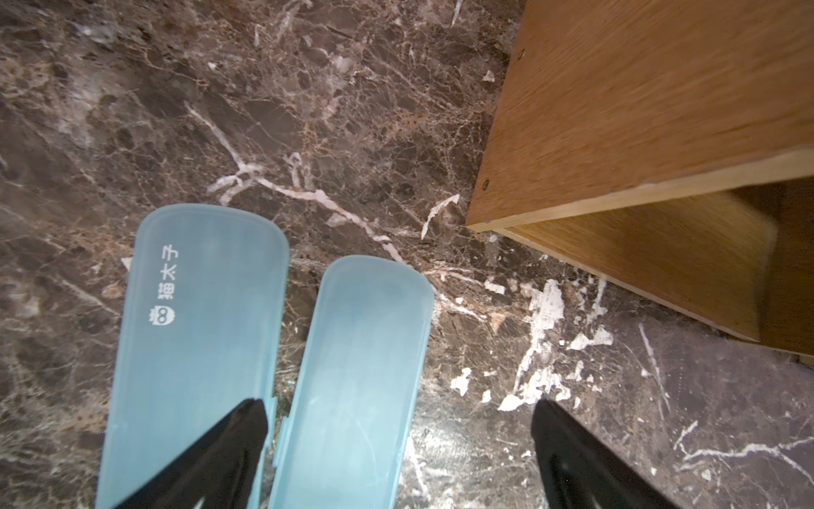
sideways move to the teal case at [199, 340]: 11 cm to the left
the teal case at [199, 340] range from camera: 15 cm
